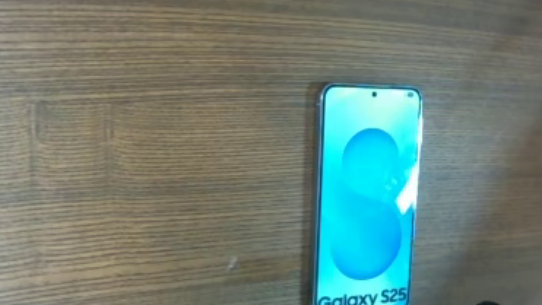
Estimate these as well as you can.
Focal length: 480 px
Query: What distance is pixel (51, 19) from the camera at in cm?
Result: Approximately 22.9 cm.
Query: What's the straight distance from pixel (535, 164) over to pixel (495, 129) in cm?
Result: Approximately 4.8 cm.
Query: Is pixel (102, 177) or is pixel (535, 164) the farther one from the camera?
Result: Pixel (535, 164).
